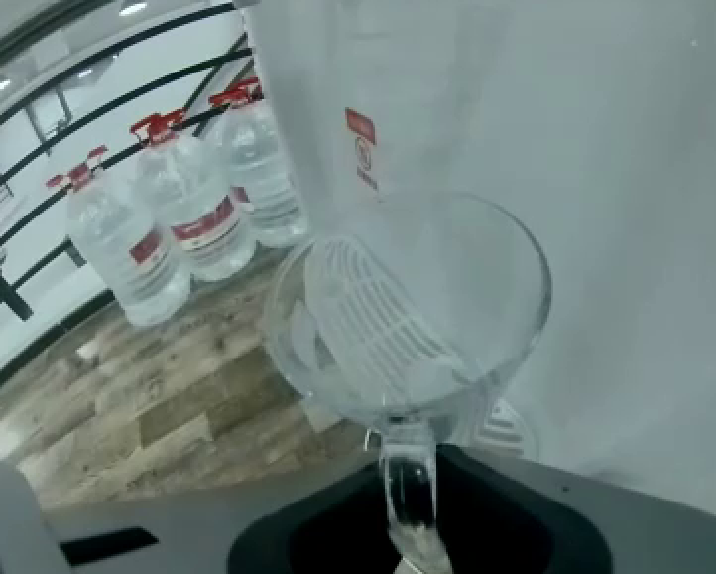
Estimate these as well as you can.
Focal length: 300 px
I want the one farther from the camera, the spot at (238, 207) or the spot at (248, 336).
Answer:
The spot at (238, 207).
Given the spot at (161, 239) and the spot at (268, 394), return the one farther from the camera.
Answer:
The spot at (161, 239).
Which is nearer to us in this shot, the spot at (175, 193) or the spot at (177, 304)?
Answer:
The spot at (175, 193).
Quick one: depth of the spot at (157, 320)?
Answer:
Roughly 35.8 inches.
